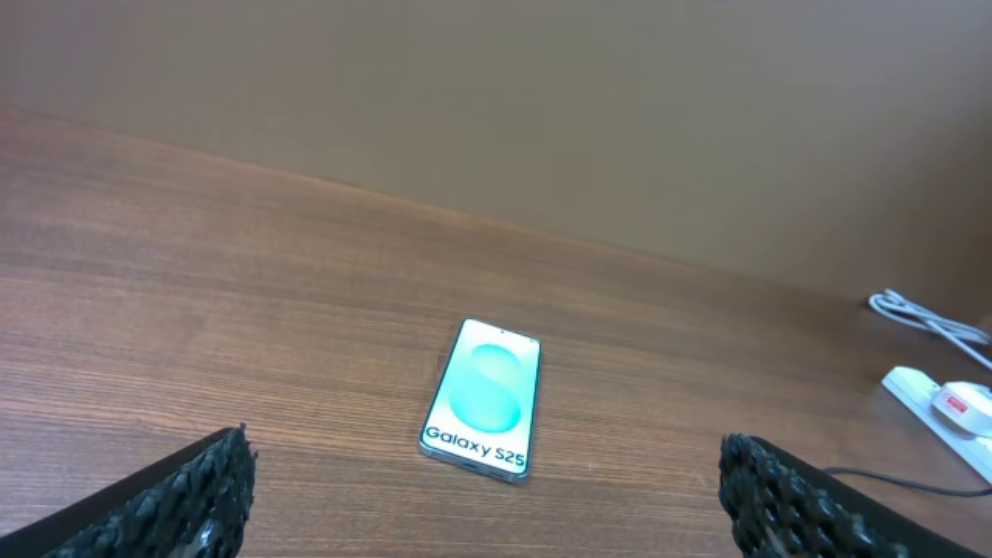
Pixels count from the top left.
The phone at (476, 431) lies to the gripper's left.
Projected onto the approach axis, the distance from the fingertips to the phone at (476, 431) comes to 17.5 centimetres.
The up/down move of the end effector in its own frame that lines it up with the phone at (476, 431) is 15.6 centimetres down.
